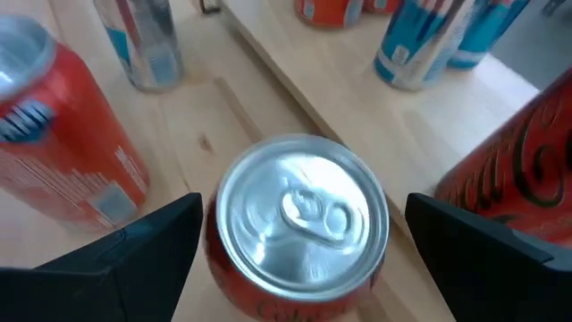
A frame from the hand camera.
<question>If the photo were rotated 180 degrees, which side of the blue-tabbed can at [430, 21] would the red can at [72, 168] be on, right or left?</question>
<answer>Right.</answer>
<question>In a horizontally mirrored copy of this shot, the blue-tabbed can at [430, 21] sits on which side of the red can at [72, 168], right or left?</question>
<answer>Left.</answer>
